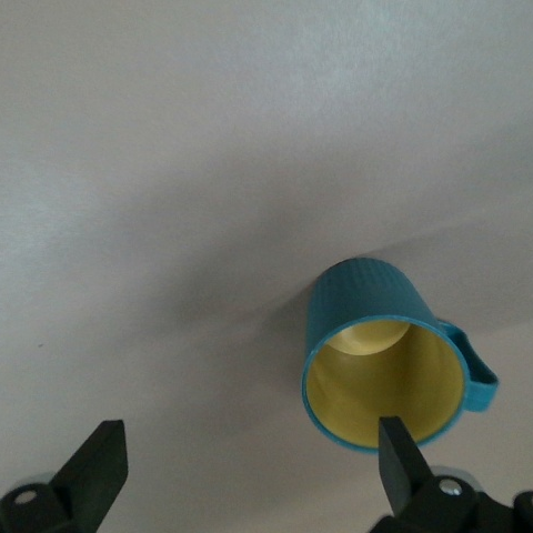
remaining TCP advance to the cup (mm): 145
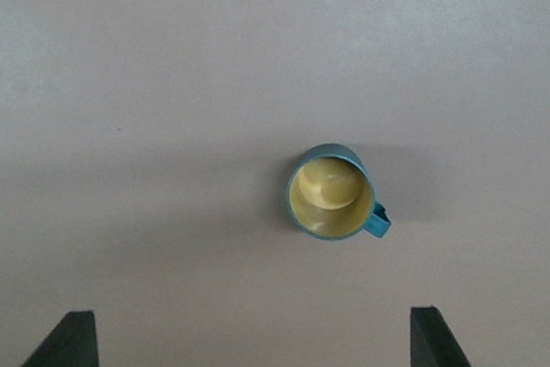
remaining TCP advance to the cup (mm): 423
